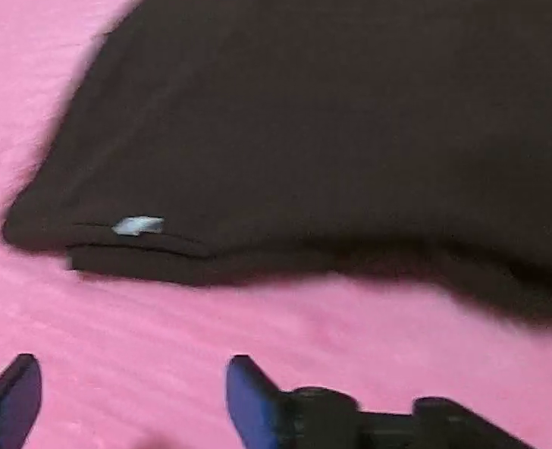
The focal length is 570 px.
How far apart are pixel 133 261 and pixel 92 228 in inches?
1.21

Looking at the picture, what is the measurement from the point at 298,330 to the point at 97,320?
101 millimetres

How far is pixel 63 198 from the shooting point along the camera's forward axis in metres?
0.296

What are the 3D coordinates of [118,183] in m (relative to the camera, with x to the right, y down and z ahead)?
(-0.081, -0.022, 0.285)

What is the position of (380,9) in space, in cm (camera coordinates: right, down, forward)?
(6.4, -12.2, 30.5)

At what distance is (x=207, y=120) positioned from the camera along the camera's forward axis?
0.961ft

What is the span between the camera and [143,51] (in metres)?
0.360

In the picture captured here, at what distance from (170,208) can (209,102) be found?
0.232 feet

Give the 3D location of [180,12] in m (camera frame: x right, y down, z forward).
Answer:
(-0.061, -0.149, 0.374)

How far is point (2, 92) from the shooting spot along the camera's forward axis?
432 mm

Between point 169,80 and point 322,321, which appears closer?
point 322,321

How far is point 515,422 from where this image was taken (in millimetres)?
181

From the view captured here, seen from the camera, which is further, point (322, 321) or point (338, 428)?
point (322, 321)

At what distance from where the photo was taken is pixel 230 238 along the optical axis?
0.247 m

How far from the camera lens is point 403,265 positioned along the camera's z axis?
0.232 meters

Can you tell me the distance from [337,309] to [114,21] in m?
0.294

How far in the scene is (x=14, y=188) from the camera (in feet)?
1.124

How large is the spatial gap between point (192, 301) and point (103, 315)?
0.047 m

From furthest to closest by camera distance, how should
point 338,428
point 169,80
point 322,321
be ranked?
point 169,80 > point 322,321 > point 338,428

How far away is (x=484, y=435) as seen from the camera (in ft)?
0.301

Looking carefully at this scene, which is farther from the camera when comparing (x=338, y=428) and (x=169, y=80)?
(x=169, y=80)

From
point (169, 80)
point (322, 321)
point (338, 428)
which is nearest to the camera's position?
point (338, 428)

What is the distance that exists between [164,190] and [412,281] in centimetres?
12.7
